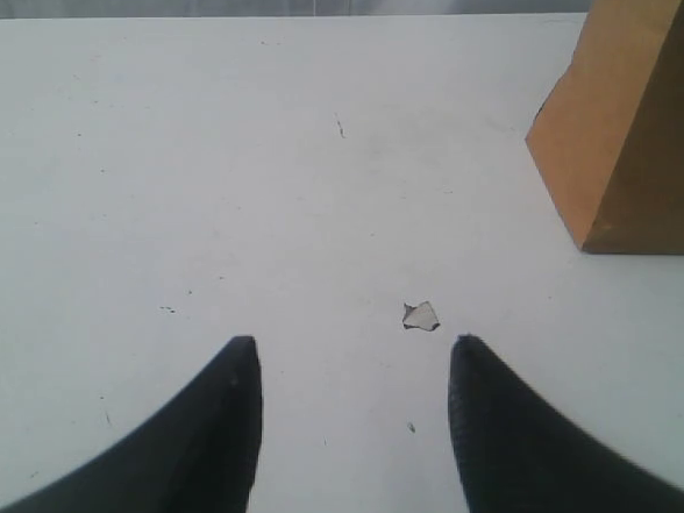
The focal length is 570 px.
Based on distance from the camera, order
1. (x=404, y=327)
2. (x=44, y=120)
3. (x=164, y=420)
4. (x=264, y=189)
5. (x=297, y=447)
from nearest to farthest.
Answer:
(x=164, y=420) → (x=297, y=447) → (x=404, y=327) → (x=264, y=189) → (x=44, y=120)

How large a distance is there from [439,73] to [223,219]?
308mm

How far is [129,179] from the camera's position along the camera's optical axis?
1.444 ft

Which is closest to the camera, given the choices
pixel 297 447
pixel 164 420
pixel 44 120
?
pixel 164 420

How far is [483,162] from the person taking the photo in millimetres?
473

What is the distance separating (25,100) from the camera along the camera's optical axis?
0.52m

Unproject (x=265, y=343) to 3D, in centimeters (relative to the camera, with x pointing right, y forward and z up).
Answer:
(-4.3, 32.5, -4.9)

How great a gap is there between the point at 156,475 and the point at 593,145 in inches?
14.78

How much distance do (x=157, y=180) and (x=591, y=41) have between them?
0.34 metres

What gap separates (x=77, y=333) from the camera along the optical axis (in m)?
0.33

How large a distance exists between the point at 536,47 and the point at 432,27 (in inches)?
4.92

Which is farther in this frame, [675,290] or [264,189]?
[264,189]

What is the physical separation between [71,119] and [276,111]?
0.18m

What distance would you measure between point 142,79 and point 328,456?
1.419 ft

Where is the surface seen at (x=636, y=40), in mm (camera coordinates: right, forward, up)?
(180, 345, 132)

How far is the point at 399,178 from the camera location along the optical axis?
453 millimetres

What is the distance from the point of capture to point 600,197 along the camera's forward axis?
369 mm

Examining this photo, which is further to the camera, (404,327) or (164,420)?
(404,327)

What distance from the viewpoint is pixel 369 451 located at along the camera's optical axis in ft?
0.91

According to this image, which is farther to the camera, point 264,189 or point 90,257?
point 264,189

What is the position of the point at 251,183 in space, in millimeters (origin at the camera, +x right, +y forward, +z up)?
(-70, 443, 57)

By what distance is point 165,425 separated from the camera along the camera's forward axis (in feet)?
0.28

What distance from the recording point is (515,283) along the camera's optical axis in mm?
369
